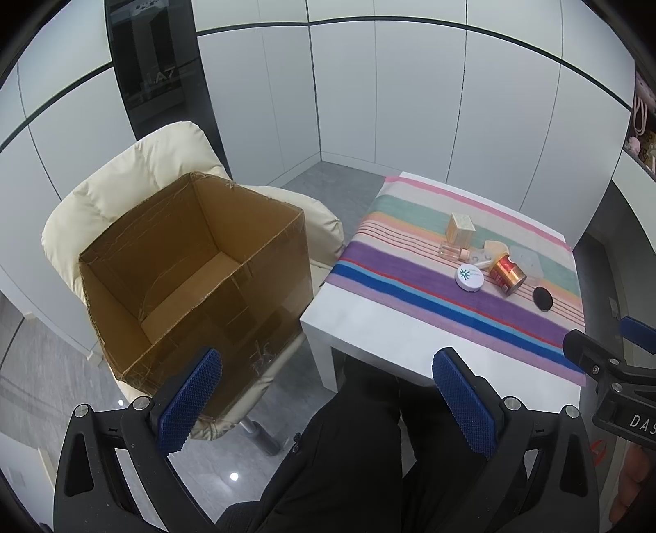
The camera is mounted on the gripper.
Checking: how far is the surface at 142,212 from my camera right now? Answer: About 360 mm
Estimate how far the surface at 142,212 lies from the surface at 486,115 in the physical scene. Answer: About 1393 mm
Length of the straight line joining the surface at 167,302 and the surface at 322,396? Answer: About 537 mm
